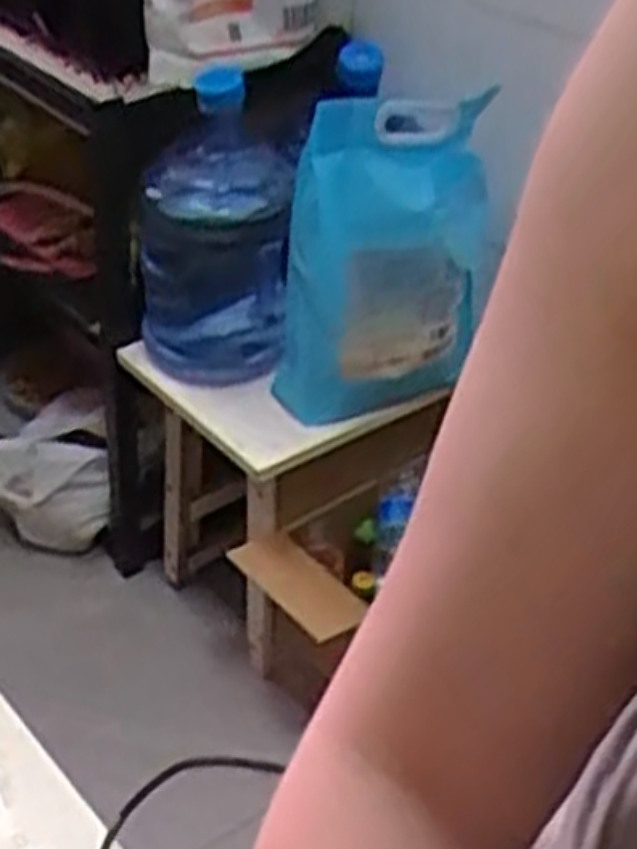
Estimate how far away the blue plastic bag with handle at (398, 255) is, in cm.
147.3
